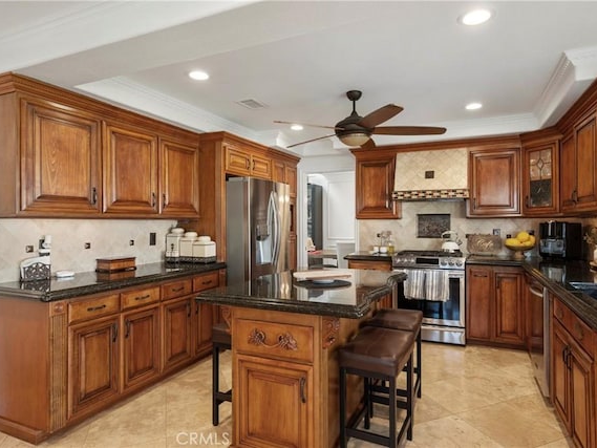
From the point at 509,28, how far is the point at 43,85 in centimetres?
305

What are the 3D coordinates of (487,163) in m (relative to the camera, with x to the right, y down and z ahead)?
(2.25, -0.73, 4.31)

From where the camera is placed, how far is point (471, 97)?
11.1 feet

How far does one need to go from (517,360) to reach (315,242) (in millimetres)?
5345

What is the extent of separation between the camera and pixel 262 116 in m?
4.11

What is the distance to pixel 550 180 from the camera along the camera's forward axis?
3889mm

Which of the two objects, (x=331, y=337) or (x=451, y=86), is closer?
(x=331, y=337)

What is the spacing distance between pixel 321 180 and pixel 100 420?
265 inches

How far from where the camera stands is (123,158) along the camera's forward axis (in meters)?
3.25

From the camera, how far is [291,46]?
245 centimetres

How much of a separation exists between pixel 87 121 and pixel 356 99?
7.28ft

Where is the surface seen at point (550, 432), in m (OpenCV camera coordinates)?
(1.62, 1.34, 2.31)

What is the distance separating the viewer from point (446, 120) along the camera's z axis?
4182mm

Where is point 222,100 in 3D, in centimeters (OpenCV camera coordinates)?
(-72, -118, 355)

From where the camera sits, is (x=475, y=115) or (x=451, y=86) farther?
(x=475, y=115)

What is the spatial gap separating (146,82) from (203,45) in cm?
130

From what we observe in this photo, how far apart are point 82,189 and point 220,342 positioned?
5.32ft

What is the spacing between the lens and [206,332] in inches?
145

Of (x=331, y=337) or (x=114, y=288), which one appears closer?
(x=331, y=337)

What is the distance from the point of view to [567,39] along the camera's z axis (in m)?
2.28

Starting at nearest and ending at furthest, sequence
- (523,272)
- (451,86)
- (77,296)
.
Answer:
(77,296)
(451,86)
(523,272)

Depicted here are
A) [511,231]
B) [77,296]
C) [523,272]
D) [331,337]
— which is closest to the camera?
[331,337]

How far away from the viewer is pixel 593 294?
223cm
